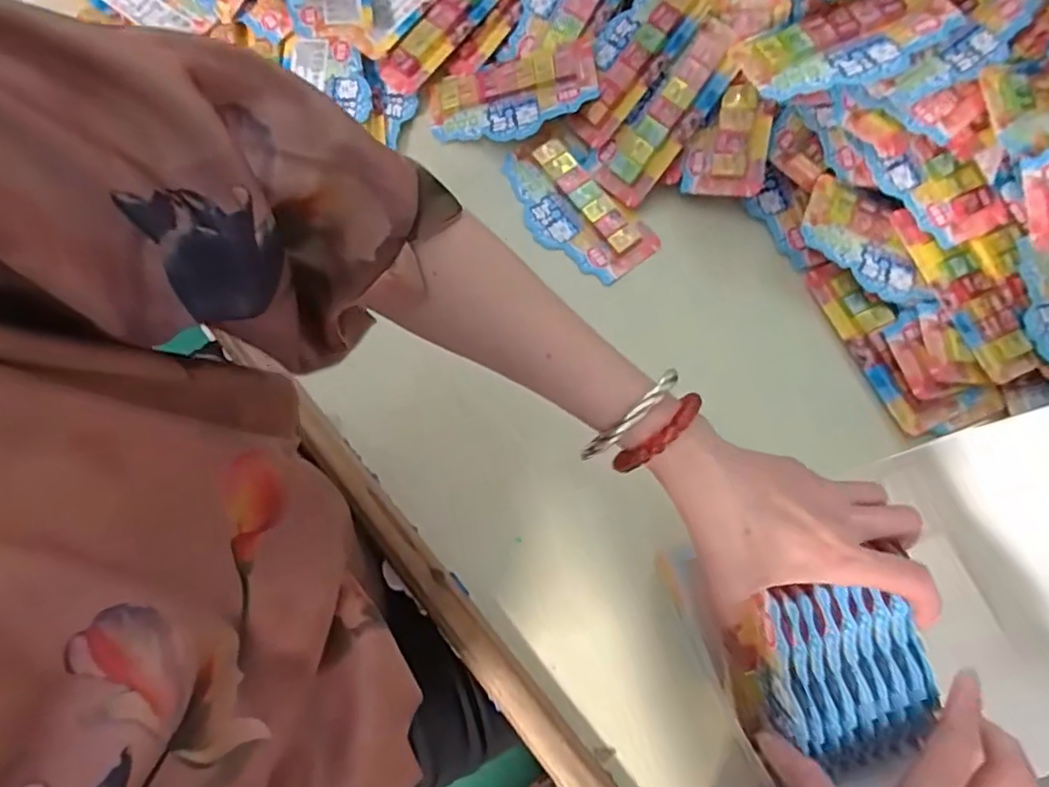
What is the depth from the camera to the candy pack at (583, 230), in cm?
51.4
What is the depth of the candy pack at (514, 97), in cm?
52.4
